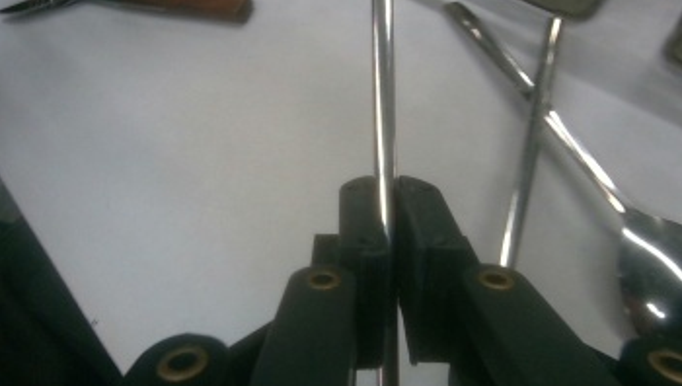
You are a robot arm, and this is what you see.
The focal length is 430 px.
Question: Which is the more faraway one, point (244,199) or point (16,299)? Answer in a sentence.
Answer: As for point (244,199) and point (16,299), the farther away is point (16,299).

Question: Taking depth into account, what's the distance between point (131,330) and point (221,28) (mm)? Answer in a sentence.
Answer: The estimated distance from point (221,28) to point (131,330) is 167 mm.

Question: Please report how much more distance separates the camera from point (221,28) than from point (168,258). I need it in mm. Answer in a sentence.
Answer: The additional distance from the camera to point (221,28), beyond point (168,258), is 50 mm.

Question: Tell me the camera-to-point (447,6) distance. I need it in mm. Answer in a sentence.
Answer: In this image, the depth of point (447,6) is roughly 207 mm.

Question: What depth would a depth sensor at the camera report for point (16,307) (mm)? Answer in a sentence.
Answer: The depth of point (16,307) is 300 mm.

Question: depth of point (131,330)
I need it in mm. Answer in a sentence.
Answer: Point (131,330) sits 184 mm from the camera.

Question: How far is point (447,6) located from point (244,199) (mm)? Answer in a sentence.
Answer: Between point (447,6) and point (244,199), the distance is 137 mm.

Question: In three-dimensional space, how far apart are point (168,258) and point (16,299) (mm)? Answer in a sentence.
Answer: The vector from point (168,258) to point (16,299) has a length of 195 mm.

